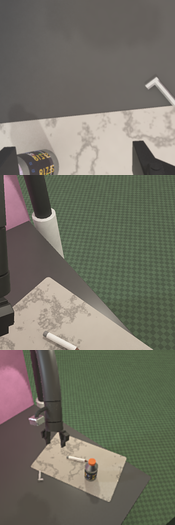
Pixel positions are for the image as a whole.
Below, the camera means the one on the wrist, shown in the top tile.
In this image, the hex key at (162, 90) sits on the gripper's right.
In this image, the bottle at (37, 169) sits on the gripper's left.
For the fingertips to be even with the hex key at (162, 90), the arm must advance 16.1 cm.
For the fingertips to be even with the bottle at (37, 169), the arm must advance 12.5 cm.
